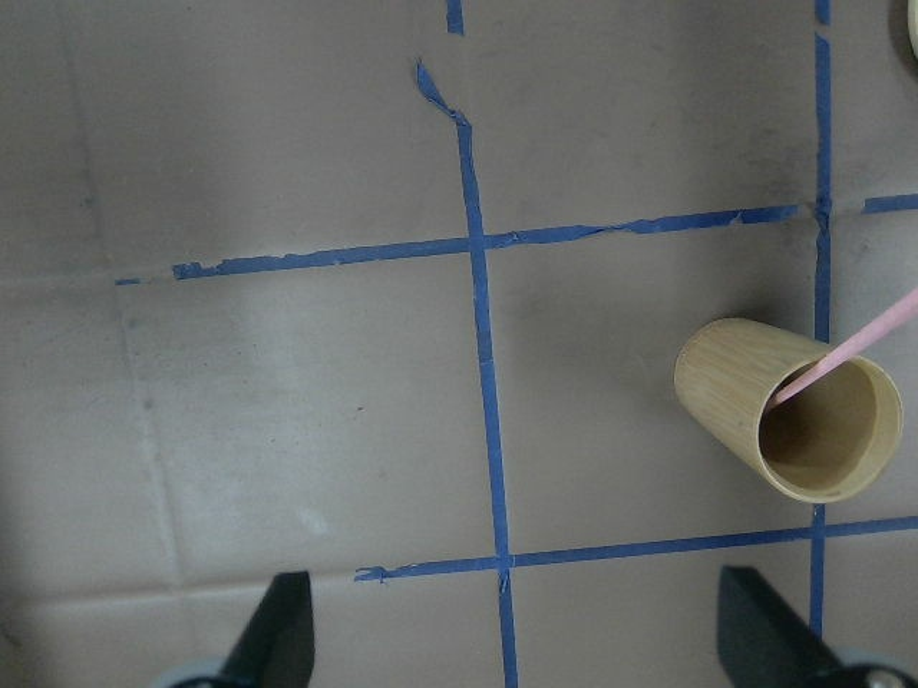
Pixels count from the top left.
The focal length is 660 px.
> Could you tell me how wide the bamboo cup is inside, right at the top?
Roughly 75mm.
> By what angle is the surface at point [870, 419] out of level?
Roughly 79 degrees.
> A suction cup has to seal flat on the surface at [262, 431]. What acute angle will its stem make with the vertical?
Roughly 0 degrees.
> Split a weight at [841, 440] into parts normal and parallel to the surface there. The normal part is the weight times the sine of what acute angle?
Roughly 5 degrees.
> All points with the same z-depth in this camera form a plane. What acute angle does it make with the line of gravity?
Roughly 79 degrees.
